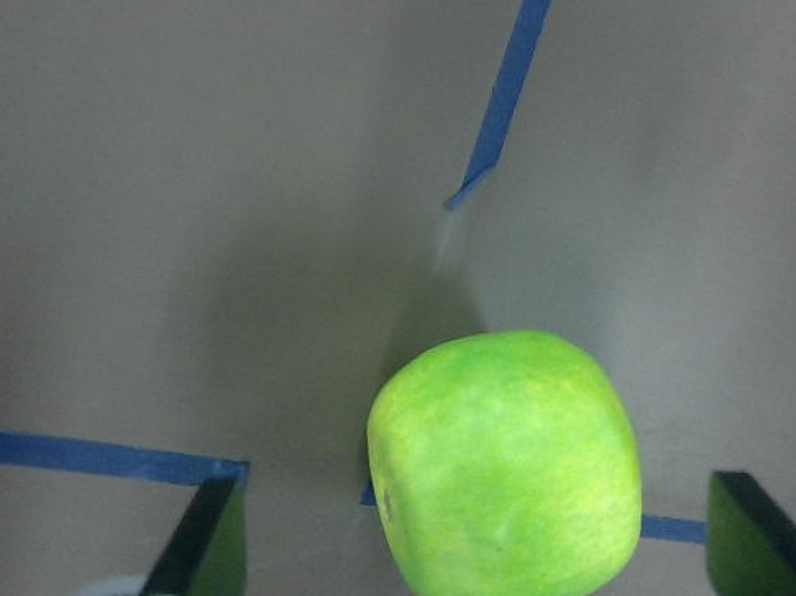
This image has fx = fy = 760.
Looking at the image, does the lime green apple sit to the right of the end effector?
Yes

